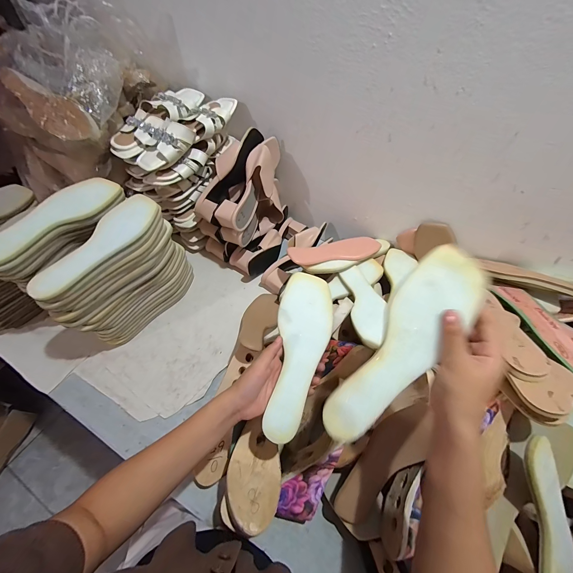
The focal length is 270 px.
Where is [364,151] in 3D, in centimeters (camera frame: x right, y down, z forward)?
(16.5, -28.7, 56.6)

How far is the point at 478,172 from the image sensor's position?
481 mm

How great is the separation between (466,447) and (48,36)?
98.3 centimetres

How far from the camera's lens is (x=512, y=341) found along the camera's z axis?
396 mm

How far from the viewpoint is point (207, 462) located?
46.6 centimetres

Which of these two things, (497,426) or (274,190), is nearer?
(497,426)

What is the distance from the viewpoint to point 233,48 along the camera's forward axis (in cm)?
54.7

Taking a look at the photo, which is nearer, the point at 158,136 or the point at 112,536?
the point at 112,536

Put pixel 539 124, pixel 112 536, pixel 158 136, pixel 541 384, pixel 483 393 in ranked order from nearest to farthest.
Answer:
pixel 483 393 → pixel 112 536 → pixel 541 384 → pixel 539 124 → pixel 158 136

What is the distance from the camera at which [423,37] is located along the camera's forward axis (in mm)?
395

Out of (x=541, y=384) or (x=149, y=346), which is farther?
(x=149, y=346)

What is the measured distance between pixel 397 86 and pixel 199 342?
62.5 centimetres

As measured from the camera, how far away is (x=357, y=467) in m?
0.422

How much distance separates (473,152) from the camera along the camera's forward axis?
0.465 meters

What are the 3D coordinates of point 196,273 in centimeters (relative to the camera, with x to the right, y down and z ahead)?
(-24.1, -3.4, 70.8)

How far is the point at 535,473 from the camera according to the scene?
322mm

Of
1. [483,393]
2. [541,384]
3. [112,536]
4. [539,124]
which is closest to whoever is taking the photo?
[483,393]

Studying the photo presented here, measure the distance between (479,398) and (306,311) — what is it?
9.03 inches

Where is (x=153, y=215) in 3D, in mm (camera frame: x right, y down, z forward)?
(-246, -131, 490)

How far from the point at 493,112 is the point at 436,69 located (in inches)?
4.35

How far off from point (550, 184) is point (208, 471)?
74.8cm

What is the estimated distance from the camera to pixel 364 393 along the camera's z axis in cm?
30.5

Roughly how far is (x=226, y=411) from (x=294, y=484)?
0.191 meters
